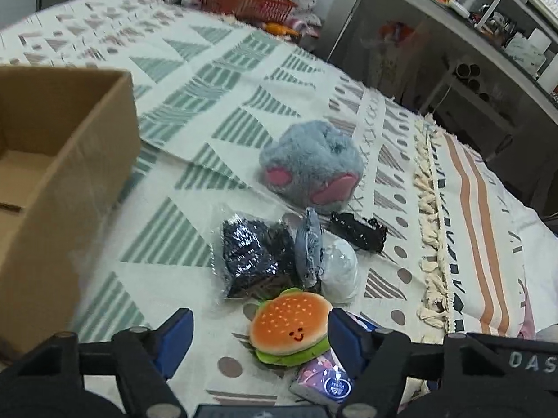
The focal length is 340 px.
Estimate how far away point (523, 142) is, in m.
0.743
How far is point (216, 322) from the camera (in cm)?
22.4
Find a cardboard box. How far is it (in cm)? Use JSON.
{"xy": [86, 169], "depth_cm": 16.5}
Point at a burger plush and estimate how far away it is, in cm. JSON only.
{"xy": [291, 326], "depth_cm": 20.6}
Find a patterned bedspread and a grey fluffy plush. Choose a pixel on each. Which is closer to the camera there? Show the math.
Patterned bedspread: at (194, 84), depth ≈ 38.3 cm
Grey fluffy plush: at (311, 165), depth ≈ 27.1 cm
Depths: 27.1 < 38.3
Closer: grey fluffy plush
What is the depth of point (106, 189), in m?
0.200
